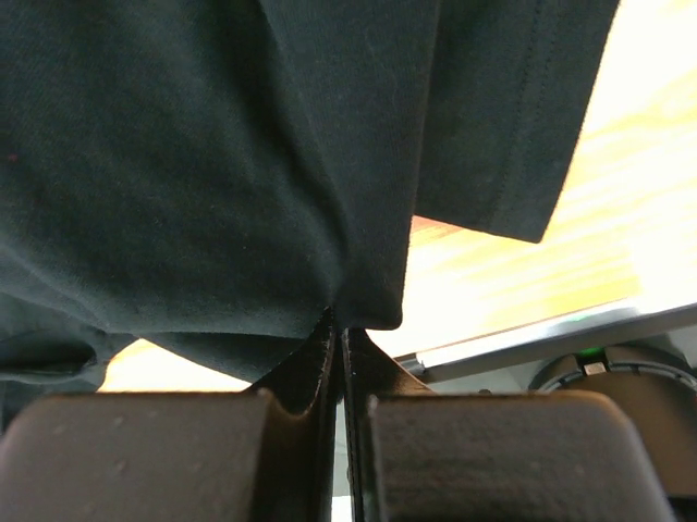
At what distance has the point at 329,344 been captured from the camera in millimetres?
109

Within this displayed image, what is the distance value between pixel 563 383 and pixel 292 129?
0.151m

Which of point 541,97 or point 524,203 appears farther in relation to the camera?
point 524,203

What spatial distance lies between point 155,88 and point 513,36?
11.1cm

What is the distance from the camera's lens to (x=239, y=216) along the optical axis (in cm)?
15.9

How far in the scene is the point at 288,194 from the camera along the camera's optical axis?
5.98 inches

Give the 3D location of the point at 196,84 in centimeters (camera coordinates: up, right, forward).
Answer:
(5.6, -4.7, 13.4)

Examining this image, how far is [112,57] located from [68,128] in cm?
3.0

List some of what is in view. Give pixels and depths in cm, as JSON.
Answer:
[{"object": "cloth", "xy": [219, 163], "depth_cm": 15.0}]

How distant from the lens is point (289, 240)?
0.161 metres

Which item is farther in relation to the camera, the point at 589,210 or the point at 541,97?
the point at 589,210

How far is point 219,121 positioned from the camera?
14.1 centimetres

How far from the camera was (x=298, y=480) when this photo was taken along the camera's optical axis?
53mm

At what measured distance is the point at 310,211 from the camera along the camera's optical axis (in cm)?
15.2

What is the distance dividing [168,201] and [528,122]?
5.03 inches

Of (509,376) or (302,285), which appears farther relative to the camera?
(509,376)

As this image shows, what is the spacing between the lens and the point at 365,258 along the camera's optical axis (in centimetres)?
14.7

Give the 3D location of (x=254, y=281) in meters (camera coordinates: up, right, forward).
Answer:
(-0.009, -0.036, 0.168)
